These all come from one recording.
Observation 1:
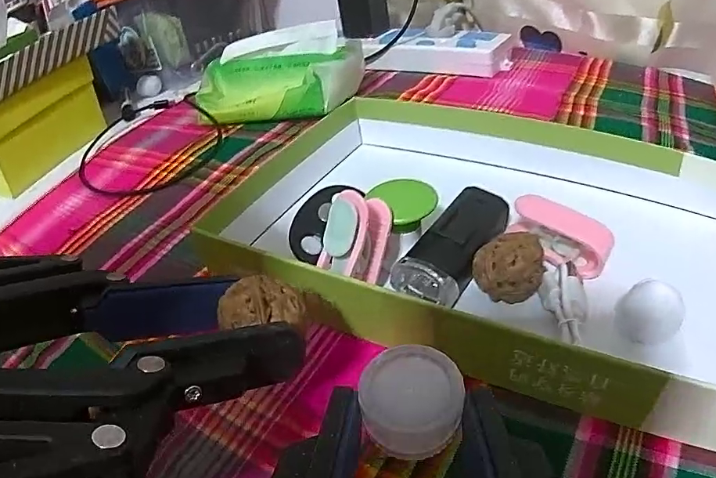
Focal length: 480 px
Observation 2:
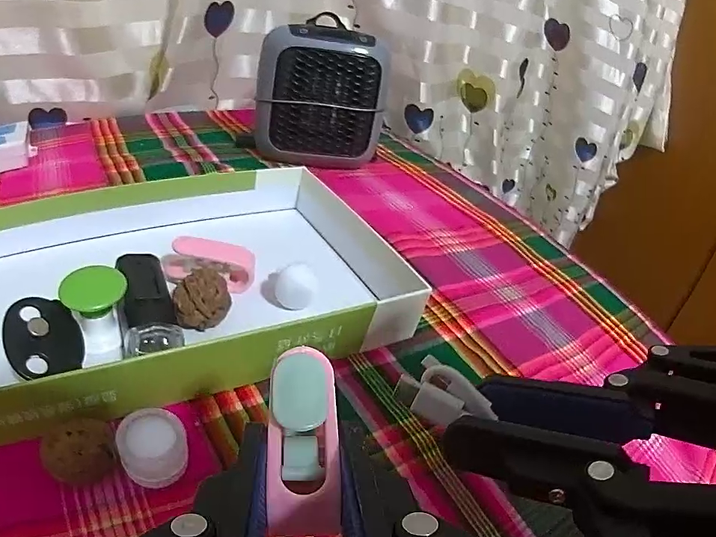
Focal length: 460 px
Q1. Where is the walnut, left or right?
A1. Left

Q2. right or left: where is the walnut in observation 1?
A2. Right

